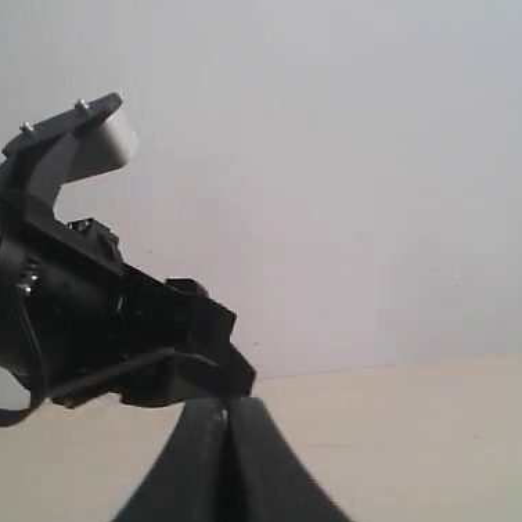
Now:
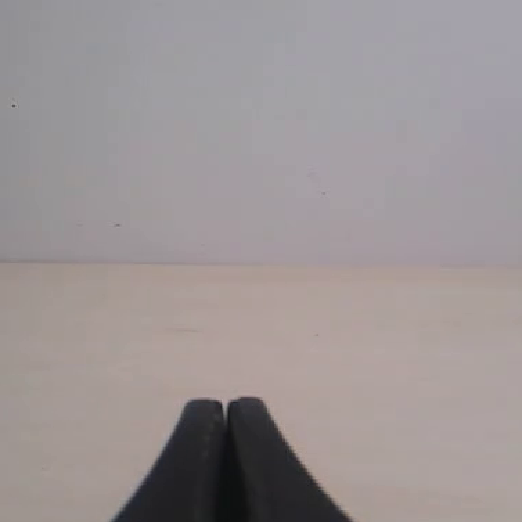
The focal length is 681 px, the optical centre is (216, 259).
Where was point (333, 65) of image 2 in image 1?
[441, 167]
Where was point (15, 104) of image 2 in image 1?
[153, 252]
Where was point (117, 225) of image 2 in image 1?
[256, 345]
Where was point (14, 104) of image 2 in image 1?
[151, 252]
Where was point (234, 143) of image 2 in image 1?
[357, 253]
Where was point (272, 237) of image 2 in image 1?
[410, 337]
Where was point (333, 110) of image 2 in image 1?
[449, 207]
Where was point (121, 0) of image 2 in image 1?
[232, 148]
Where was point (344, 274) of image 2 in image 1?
[492, 365]
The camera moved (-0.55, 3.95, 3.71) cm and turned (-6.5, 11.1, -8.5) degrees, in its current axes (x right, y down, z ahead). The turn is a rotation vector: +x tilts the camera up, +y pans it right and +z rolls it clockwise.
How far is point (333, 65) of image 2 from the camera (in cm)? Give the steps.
Match in image 1: (441, 167)
Lens distortion: small
Corrected for the turn = (441, 167) rotated by (6.5, -11.1, 8.5) degrees = (321, 117)
Parallax in y = 117 - 65 = 52 px
Pixels from centre = 117 - 259 = -142 px
Depth = (focal length × move down - pixels from centre × move ahead) / parallax = (681 × 3.95 - (-142) × 3.71) / 52 = (2689.95 - (-526.82)) / 52 = 3216.77 / 52 = 61.9 cm
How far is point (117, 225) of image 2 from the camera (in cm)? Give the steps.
Match in image 1: (256, 345)
Lens distortion: small
Corrected for the turn = (256, 345) rotated by (6.5, -11.1, 8.5) degrees = (117, 263)
Parallax in y = 263 - 225 = 38 px
Pixels from centre = 263 - 259 = 4 px
Depth = (focal length × move down - pixels from centre × move ahead) / parallax = (681 × 3.95 - 4 × 3.71) / 38 = (2689.95 - 14.84) / 38 = 2675.11 / 38 = 70.4 cm
